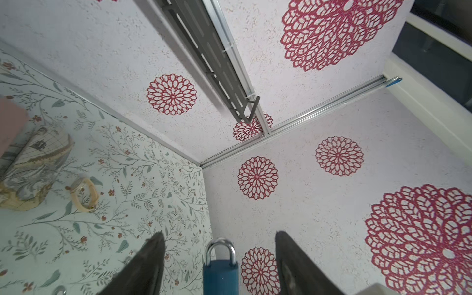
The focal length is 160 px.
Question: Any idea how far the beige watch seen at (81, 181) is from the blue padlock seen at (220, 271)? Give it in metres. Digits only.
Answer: 0.383

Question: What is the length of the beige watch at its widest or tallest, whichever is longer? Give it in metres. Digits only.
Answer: 0.072

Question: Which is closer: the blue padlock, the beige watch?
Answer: blue padlock

